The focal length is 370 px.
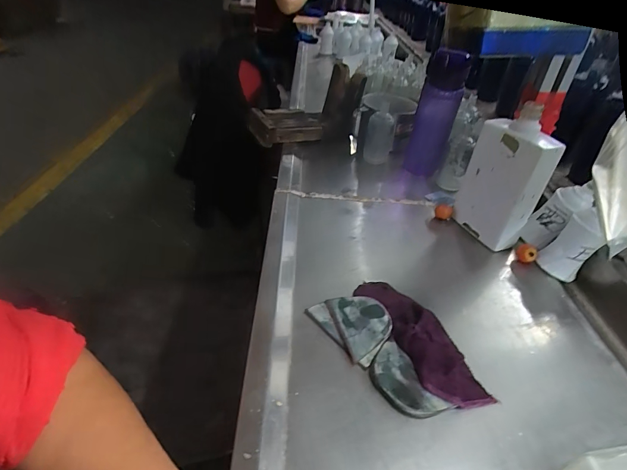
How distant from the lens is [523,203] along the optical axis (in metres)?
0.53

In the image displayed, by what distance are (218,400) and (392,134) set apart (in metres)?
0.77

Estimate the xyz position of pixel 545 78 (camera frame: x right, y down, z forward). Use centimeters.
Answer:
(32.7, -22.1, 51.9)

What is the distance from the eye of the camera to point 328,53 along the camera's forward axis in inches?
64.66

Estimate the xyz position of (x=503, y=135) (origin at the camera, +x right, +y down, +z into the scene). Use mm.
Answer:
(268, -139, 517)

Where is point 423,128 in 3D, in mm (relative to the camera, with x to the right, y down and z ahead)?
(225, -217, 750)

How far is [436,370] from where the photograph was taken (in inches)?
14.98

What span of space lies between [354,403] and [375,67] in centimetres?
103.6

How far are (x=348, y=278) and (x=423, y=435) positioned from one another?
309mm

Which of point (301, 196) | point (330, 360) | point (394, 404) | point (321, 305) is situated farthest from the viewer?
point (301, 196)

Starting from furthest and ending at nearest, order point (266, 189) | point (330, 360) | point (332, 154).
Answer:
point (266, 189), point (332, 154), point (330, 360)

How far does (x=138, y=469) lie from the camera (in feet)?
0.76

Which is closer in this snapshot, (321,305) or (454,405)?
(454,405)

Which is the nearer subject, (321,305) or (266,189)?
(321,305)

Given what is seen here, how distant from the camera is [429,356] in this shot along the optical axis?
38.6 centimetres

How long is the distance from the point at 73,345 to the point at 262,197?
105.2 cm

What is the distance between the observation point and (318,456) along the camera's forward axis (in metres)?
0.32

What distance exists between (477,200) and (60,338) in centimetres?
56.5

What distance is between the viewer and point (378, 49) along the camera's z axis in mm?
1581

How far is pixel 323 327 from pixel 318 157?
0.46 m

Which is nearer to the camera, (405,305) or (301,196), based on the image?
(405,305)

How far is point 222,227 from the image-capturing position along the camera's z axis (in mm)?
1491

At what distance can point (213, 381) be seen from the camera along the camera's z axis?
37.96 inches
